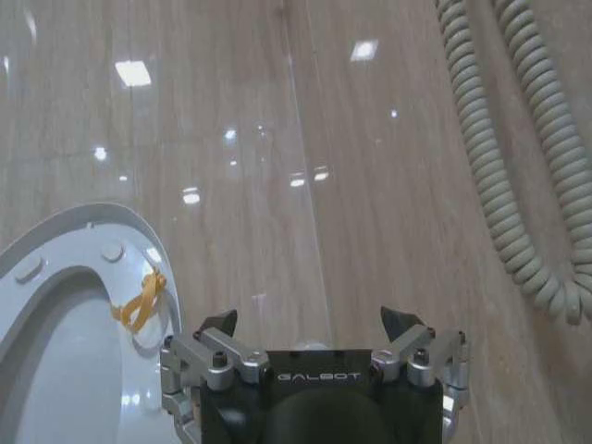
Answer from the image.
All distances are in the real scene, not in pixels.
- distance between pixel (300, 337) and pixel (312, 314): 5.3cm
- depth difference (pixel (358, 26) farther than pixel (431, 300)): 10.4cm
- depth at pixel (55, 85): 82.7cm
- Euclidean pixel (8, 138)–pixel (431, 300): 104.4cm
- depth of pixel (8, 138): 78.4cm
